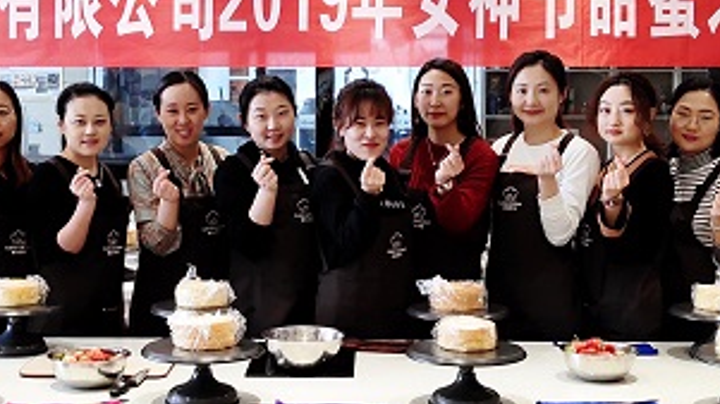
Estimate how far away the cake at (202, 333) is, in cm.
401.0
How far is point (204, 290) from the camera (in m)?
4.676
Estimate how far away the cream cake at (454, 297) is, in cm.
469.5
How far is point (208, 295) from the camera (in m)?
4.676
